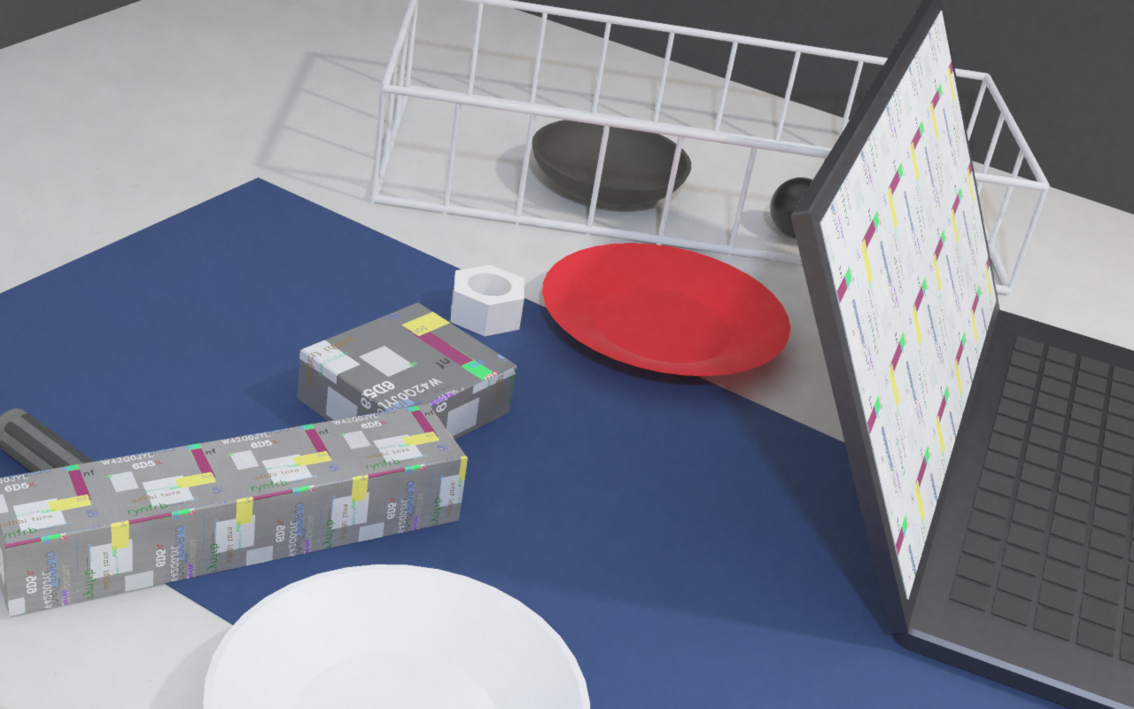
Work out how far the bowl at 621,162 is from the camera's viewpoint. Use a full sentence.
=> The bowl at 621,162 sits 1037 millimetres from the camera.
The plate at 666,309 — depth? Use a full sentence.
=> The distance between the lens and the plate at 666,309 is 880 millimetres.
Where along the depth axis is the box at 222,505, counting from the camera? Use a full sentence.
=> The distance between the lens and the box at 222,505 is 626 millimetres.
